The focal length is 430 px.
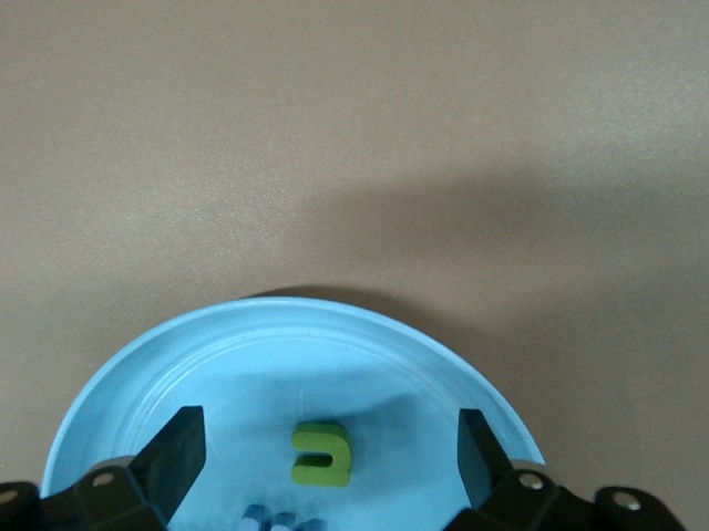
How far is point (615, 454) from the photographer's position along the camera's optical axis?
0.572 ft

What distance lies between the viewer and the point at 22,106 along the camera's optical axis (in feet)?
0.570

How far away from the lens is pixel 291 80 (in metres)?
0.165

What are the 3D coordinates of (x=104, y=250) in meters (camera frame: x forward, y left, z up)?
(0.179, 0.106, 0.008)

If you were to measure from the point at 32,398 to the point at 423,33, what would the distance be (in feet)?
0.743

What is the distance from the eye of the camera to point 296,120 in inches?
6.55

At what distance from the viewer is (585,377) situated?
17.1 centimetres

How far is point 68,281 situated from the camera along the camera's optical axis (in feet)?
0.597

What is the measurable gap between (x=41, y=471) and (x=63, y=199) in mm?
125

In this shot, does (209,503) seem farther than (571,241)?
Yes

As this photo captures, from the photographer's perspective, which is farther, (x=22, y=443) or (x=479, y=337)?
(x=22, y=443)

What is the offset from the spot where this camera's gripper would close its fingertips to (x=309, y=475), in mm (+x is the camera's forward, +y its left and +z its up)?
(7, 9, -20)

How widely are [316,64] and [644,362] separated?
0.173 metres

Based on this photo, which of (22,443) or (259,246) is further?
(22,443)

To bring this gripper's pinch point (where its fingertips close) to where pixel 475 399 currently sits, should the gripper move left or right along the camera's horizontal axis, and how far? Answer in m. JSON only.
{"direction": "right", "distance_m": 0.054}

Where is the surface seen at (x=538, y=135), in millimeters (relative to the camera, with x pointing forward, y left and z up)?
(161, -68, 51)

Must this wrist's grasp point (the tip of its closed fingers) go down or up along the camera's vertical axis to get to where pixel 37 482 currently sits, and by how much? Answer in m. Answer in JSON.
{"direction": "down", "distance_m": 0.036}

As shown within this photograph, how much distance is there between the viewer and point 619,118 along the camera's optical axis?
158mm

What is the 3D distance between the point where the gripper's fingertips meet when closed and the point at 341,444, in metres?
0.009

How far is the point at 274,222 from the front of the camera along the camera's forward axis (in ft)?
0.565

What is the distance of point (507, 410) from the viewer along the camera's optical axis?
147mm

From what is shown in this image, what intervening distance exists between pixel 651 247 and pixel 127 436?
8.86 inches

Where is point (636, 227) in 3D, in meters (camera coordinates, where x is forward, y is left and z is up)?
(0.162, -0.106, 0.016)

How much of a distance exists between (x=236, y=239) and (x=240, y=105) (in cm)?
5.3

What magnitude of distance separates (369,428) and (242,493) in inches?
2.52
